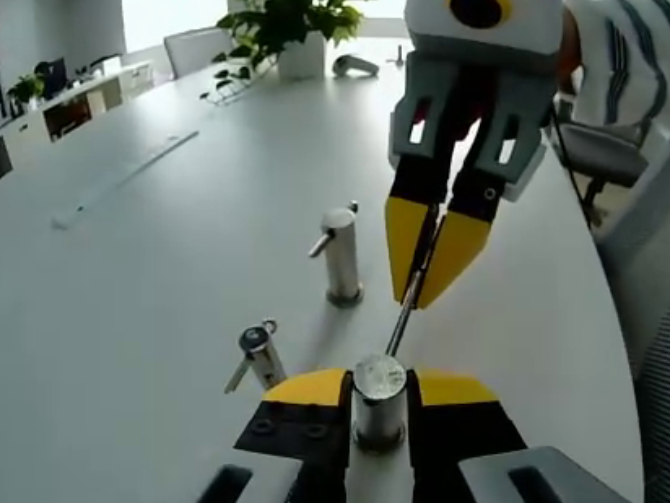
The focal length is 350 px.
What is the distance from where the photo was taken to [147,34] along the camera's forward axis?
2.86m

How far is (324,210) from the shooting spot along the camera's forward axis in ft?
1.06

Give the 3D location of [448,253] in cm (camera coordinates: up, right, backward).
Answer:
(-0.1, 4.9, -14.6)

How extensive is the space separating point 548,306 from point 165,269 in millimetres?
304

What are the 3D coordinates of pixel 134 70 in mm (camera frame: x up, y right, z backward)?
(1523, -1841, -2380)

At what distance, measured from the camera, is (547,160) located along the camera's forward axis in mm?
385

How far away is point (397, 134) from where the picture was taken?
162 mm

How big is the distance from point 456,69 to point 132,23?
436.5 centimetres

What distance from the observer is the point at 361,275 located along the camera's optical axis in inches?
9.93

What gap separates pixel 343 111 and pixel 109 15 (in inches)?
173.93

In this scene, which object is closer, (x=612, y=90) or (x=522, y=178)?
(x=522, y=178)

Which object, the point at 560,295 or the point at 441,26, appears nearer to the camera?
the point at 441,26

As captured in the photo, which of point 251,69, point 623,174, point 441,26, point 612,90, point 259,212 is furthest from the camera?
point 623,174

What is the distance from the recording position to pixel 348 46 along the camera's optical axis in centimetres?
131.3

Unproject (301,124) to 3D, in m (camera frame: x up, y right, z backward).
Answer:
(0.200, -0.056, -0.522)

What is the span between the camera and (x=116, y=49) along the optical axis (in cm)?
307.4

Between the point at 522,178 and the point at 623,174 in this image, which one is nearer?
the point at 522,178

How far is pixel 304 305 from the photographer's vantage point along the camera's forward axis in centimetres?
23.5

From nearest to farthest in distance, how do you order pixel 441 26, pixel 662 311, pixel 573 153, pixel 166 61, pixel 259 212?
1. pixel 441 26
2. pixel 662 311
3. pixel 259 212
4. pixel 573 153
5. pixel 166 61

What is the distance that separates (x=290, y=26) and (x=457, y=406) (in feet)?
2.76

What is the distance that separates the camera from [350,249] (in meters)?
0.20

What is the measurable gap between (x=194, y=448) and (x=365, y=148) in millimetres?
380
